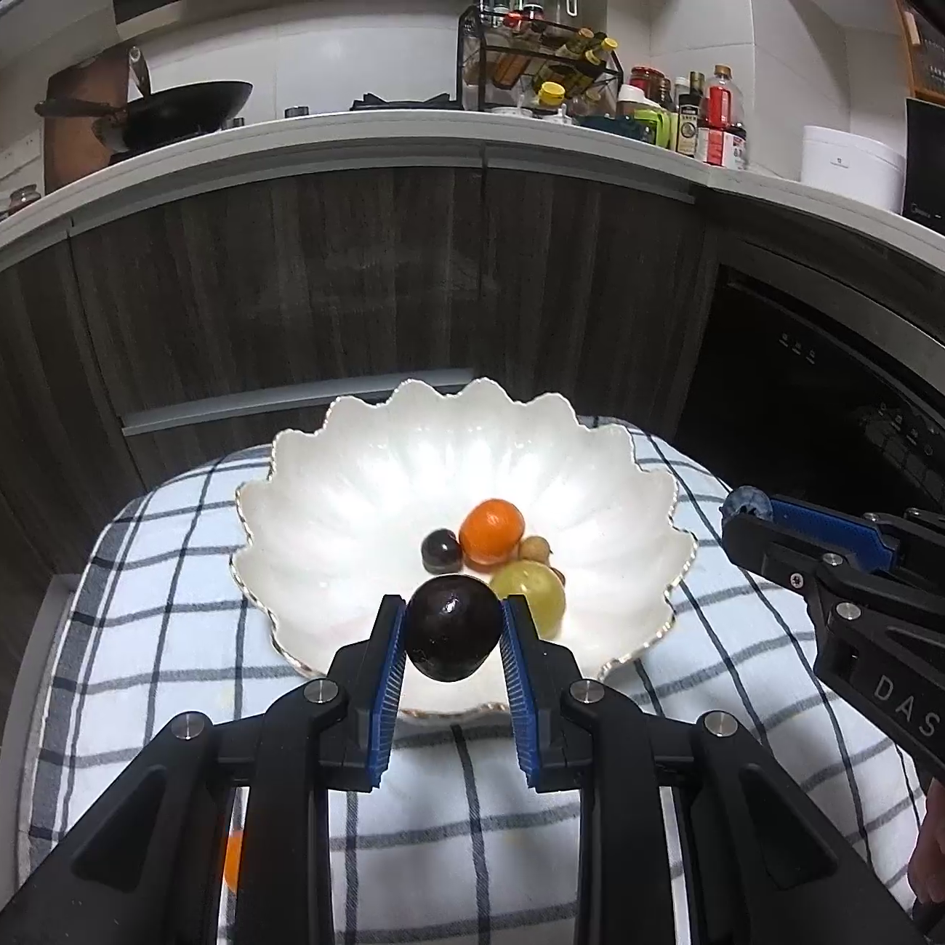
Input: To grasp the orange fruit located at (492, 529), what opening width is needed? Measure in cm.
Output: 4 cm
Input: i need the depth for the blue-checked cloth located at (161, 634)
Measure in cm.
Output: 24 cm
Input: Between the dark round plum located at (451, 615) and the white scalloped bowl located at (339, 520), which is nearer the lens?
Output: the dark round plum
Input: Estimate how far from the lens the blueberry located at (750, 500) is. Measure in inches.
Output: 5 in
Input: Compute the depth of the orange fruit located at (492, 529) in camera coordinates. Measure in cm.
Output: 27 cm
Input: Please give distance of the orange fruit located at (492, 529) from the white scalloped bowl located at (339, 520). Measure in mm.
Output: 116 mm
